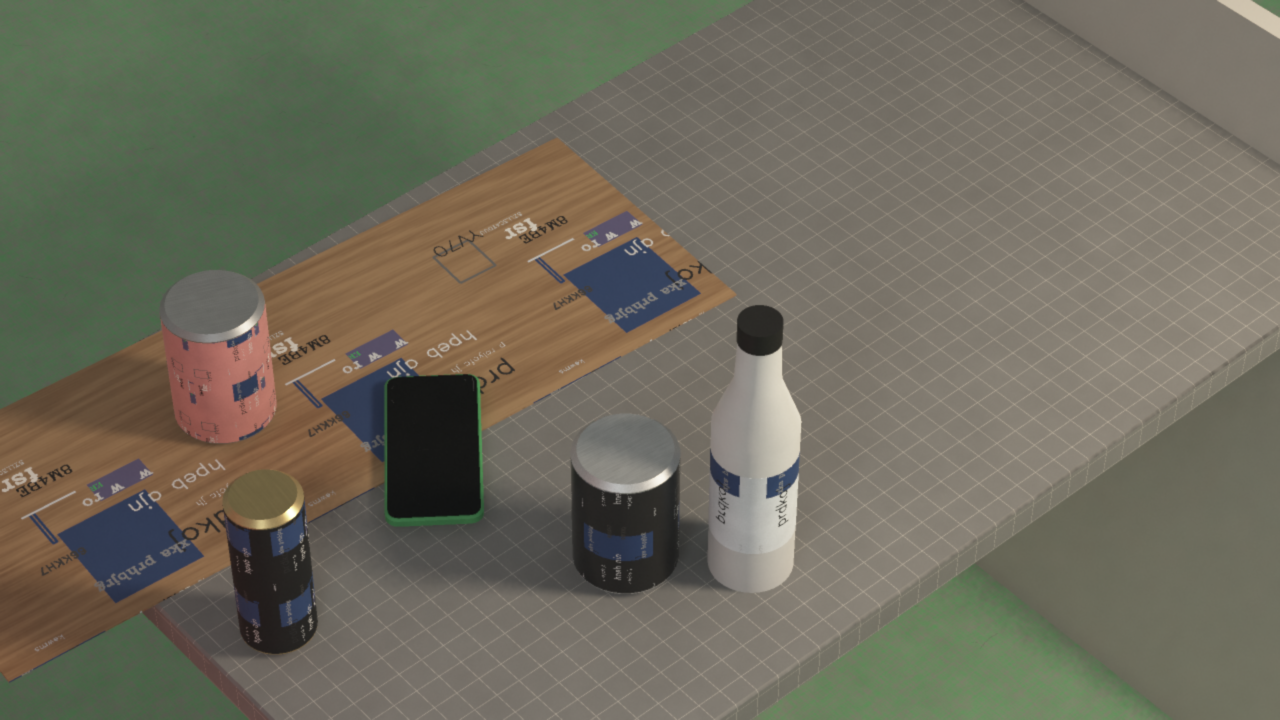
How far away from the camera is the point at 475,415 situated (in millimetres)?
2222

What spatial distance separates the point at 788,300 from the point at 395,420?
0.320 meters

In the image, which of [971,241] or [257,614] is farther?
[971,241]

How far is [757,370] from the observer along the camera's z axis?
198.4cm

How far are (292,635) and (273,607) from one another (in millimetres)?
34

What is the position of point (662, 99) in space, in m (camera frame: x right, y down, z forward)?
(0.018, -0.212, 2.492)

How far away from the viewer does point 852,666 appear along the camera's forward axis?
296.9 cm

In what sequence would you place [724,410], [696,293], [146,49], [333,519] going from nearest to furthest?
[724,410], [333,519], [696,293], [146,49]

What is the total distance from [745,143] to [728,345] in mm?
232

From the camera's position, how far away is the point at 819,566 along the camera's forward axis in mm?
2132

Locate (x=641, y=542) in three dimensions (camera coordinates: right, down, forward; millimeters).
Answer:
(1, 123, 2073)

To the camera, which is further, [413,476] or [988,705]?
[988,705]

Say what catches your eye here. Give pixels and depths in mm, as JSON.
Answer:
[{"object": "phone", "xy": [433, 450], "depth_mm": 2197}, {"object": "can", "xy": [625, 503], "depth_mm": 2043}]

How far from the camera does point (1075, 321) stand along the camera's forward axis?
230.8 centimetres

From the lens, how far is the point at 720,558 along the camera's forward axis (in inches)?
82.82

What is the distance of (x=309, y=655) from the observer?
2074mm

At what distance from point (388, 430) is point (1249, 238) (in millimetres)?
688

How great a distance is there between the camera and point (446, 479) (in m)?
2.177
